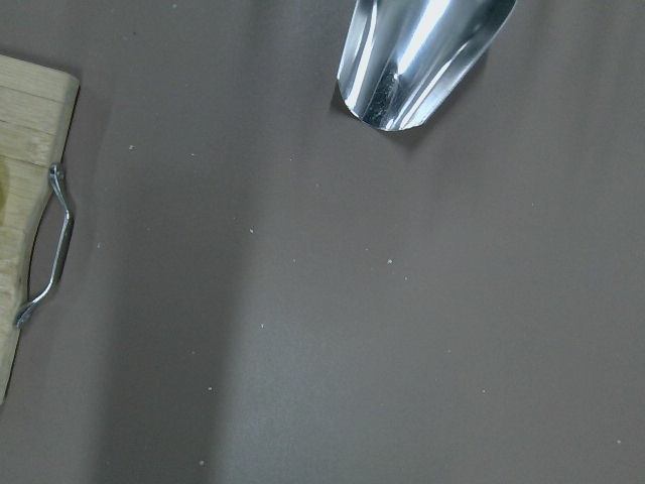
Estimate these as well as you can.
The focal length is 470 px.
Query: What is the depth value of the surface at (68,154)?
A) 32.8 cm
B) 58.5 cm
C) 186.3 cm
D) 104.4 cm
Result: A
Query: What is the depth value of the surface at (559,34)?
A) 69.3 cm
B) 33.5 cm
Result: B
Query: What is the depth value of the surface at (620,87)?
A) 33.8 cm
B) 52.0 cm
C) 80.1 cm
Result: A
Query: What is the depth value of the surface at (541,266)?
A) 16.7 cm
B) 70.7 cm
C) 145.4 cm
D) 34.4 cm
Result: D
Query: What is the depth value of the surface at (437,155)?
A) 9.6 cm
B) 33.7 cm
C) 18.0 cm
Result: B
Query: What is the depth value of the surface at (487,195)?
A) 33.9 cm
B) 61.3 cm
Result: A
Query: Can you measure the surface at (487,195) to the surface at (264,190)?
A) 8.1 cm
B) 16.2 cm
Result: B
